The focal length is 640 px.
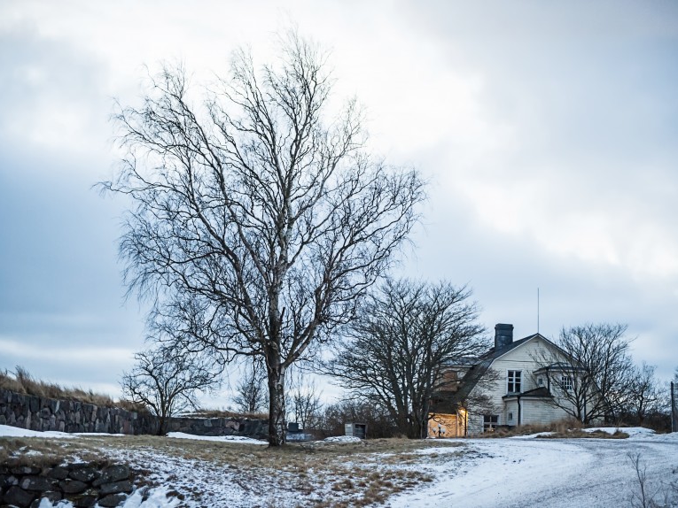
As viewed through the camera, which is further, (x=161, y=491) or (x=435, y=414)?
(x=435, y=414)

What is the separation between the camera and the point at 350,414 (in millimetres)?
37399

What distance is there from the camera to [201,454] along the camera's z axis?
13814 mm

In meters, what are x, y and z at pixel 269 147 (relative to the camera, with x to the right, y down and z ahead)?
(-2.09, -3.22, 19.23)

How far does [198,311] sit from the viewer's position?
1747 centimetres

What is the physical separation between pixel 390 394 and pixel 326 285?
56.7ft

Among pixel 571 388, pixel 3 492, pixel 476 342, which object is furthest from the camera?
pixel 571 388

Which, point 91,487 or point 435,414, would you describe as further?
point 435,414

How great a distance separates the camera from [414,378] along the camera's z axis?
33886mm

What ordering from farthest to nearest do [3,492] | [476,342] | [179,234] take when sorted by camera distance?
[476,342]
[179,234]
[3,492]

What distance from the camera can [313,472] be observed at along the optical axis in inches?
518

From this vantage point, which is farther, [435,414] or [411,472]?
[435,414]

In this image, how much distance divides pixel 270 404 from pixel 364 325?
15528 mm

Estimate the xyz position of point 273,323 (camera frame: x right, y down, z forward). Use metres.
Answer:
(-1.84, 1.95, 17.87)

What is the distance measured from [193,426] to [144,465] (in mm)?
13208

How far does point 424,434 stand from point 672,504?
82.0ft

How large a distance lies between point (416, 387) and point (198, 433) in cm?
1375

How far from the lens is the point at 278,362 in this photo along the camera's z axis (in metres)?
17.9

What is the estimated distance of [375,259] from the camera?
19.3 metres

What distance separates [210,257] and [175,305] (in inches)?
65.8

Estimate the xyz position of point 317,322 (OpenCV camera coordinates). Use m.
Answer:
(-0.61, 1.98, 18.31)

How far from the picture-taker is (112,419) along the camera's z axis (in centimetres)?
1959

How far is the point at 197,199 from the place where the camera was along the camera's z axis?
60.2ft
